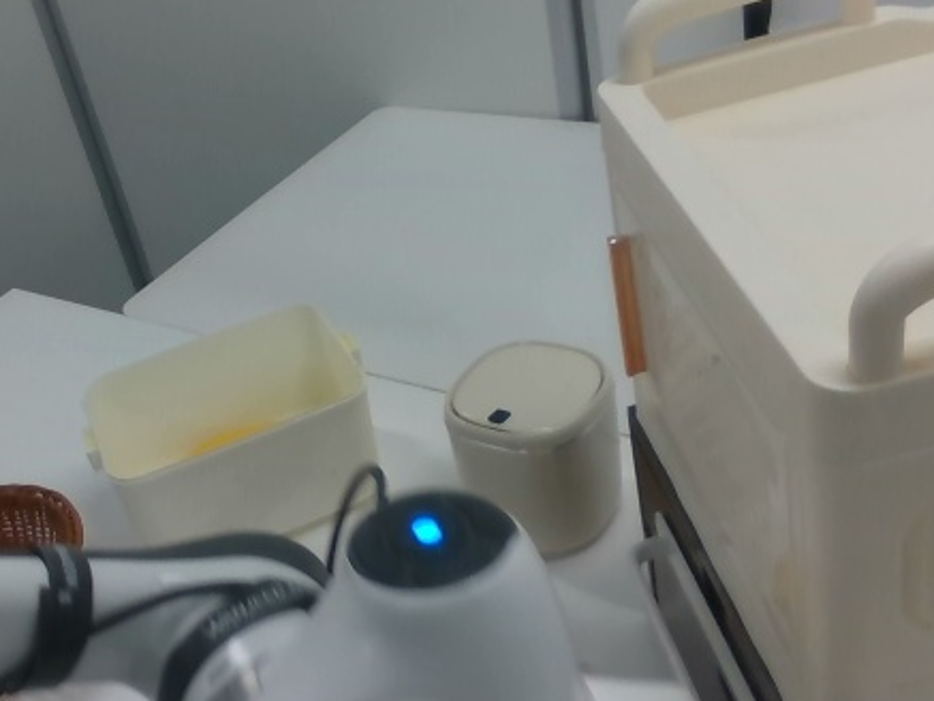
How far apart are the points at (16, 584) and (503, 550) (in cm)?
20.8
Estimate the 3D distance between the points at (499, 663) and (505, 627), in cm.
1.6
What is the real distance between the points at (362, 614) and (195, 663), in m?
0.093
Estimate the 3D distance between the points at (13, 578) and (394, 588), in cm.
16.7
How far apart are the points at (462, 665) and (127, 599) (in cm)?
16.1
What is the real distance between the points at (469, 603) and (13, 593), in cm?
19.5
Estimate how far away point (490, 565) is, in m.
0.518
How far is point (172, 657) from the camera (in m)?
0.585
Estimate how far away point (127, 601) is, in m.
0.587
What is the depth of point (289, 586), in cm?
59.8
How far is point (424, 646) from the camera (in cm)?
51.3
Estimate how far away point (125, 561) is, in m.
0.602
